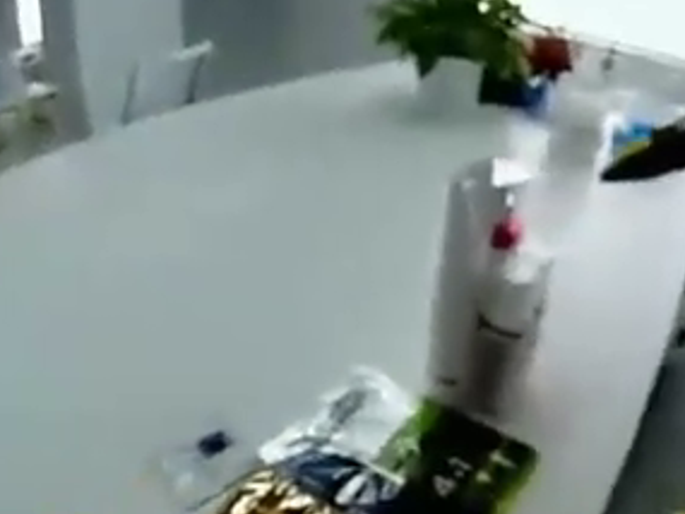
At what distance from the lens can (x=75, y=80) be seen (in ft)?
7.72

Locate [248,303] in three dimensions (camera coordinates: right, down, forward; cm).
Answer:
(-8.9, 4.4, 47.9)

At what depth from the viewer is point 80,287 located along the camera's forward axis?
20.26 inches

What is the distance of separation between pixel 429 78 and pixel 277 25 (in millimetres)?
2152

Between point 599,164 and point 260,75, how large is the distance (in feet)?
8.76

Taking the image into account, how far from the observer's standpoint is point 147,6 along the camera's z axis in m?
2.44

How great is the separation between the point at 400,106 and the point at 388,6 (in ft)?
0.81

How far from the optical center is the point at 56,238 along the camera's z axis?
0.62m

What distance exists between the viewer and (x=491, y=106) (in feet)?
3.89

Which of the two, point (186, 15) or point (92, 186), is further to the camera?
point (186, 15)

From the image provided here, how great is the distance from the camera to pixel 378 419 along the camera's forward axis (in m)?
0.35

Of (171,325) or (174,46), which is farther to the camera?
(174,46)

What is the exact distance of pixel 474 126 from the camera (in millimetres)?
1011

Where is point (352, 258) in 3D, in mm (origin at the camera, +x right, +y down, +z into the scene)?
(10, 1, 548)

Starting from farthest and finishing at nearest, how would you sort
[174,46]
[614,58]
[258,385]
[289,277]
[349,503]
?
[174,46] → [614,58] → [289,277] → [258,385] → [349,503]

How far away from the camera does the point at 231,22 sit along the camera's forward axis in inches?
118.16

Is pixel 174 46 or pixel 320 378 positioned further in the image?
pixel 174 46

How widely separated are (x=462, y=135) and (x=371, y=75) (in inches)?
26.36

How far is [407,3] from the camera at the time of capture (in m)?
1.05

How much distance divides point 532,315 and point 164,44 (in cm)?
289.4

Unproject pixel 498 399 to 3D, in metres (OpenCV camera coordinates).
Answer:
(0.110, 0.099, 0.338)

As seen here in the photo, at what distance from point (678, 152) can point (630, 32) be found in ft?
6.90

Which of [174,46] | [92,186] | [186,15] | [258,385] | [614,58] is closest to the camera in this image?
[258,385]
